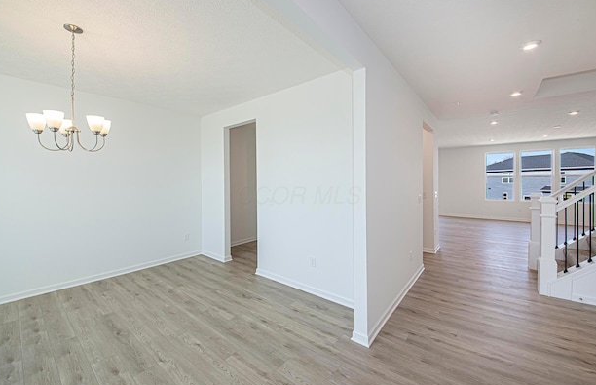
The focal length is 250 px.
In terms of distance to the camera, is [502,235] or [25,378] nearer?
[25,378]

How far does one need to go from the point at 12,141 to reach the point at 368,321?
4542mm

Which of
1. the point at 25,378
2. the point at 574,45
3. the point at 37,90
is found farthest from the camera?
the point at 37,90

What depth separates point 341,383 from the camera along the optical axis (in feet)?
5.74

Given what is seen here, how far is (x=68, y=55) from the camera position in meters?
2.53

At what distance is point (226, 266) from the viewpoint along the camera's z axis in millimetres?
4222

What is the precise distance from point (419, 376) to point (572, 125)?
7.15 m

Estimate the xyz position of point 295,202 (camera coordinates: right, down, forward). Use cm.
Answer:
(-3, 13, 337)

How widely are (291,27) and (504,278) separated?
429 centimetres

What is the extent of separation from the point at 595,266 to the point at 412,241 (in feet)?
6.22

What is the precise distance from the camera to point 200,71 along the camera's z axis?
2.87 m

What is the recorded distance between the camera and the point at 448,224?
8102 mm

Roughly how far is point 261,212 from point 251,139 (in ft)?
8.80

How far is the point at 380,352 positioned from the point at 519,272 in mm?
3237

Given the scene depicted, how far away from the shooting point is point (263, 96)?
368 cm

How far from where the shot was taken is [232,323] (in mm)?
2526

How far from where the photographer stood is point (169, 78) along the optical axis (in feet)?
10.1

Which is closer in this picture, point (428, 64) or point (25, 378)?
point (25, 378)

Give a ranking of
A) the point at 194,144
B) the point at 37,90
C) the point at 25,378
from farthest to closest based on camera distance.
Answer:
the point at 194,144, the point at 37,90, the point at 25,378

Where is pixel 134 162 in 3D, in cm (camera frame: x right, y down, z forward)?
(-264, -49, 404)

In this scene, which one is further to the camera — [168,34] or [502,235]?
[502,235]

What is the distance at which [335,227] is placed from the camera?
2.98 m

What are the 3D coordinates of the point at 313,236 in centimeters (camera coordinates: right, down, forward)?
(20, 56, 320)
